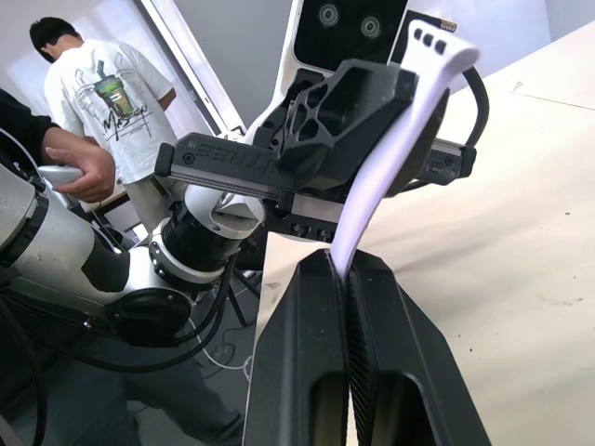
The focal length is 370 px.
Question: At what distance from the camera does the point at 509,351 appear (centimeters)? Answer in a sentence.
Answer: It's roughly 20 centimeters from the lens.

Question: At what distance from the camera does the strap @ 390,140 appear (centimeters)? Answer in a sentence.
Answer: It's roughly 7 centimeters from the lens.

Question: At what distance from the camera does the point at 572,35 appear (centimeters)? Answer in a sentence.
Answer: It's roughly 57 centimeters from the lens.

